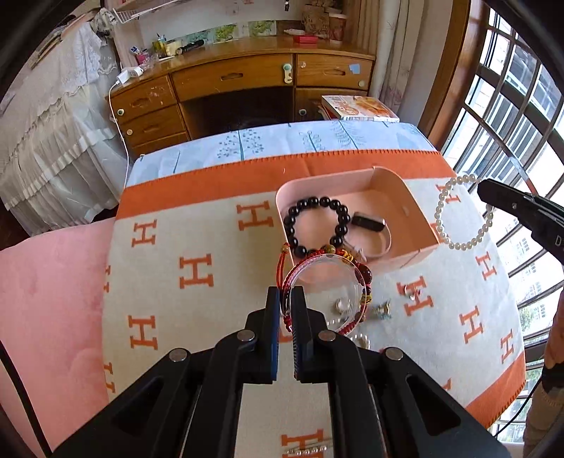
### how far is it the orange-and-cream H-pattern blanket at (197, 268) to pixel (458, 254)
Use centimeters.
37.9

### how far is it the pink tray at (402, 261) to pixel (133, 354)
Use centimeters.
34.9

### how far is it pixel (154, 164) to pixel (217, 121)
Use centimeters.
89.9

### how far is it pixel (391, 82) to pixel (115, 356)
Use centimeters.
120.7

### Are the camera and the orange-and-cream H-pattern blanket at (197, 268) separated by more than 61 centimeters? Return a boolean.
false

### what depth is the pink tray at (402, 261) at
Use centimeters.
21.8

